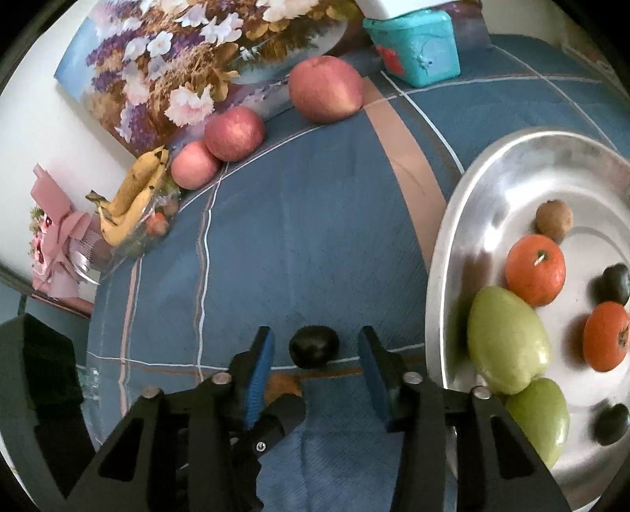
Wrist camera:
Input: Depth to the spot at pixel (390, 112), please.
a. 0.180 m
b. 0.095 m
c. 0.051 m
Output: a. 0.180 m
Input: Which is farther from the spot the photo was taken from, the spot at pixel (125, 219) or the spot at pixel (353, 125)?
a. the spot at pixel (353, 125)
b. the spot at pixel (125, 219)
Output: b. the spot at pixel (125, 219)
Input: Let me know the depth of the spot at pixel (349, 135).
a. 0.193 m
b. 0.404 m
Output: a. 0.193 m
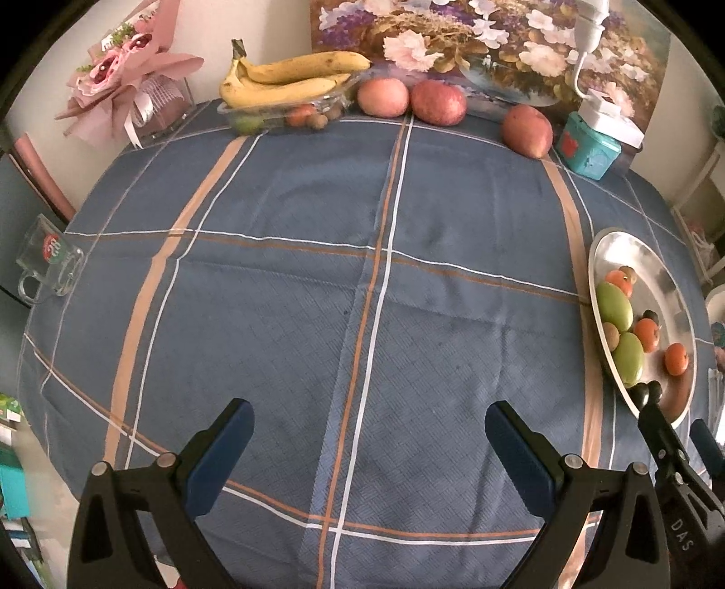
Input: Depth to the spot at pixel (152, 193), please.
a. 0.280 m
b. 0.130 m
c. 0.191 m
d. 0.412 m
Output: a. 0.280 m
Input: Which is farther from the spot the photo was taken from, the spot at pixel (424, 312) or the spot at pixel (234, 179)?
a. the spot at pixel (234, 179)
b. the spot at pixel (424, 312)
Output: a. the spot at pixel (234, 179)
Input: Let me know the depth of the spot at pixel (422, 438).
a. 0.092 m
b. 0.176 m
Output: b. 0.176 m
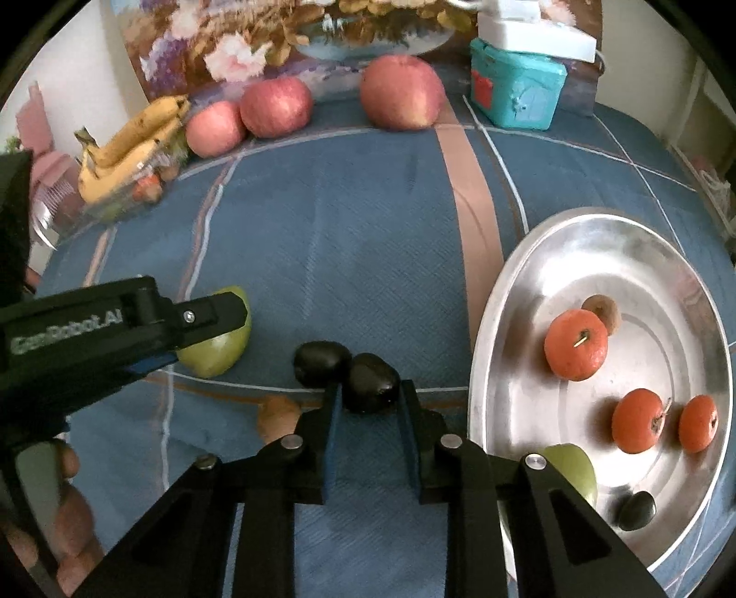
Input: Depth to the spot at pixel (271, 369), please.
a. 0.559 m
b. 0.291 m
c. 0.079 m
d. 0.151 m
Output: d. 0.151 m
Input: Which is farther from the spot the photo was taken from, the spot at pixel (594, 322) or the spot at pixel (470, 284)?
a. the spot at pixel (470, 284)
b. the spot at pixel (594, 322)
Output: a. the spot at pixel (470, 284)
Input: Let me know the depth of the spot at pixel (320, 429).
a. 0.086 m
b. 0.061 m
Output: a. 0.086 m
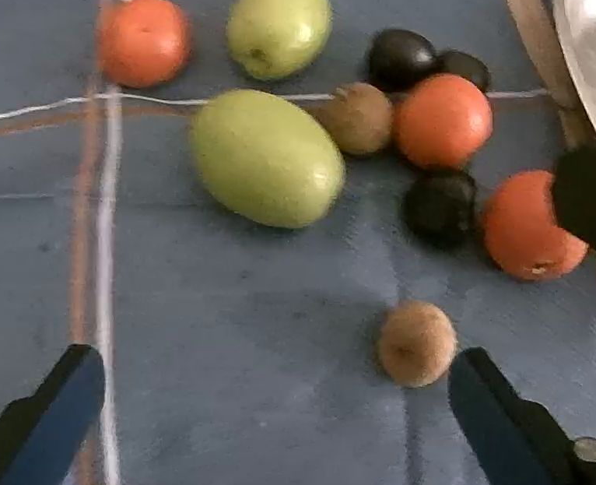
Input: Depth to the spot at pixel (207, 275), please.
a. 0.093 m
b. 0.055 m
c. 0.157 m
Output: c. 0.157 m
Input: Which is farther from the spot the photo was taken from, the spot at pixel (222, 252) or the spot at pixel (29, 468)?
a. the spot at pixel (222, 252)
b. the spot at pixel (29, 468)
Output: a. the spot at pixel (222, 252)
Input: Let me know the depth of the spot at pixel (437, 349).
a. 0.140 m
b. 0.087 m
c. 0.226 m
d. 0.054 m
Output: a. 0.140 m
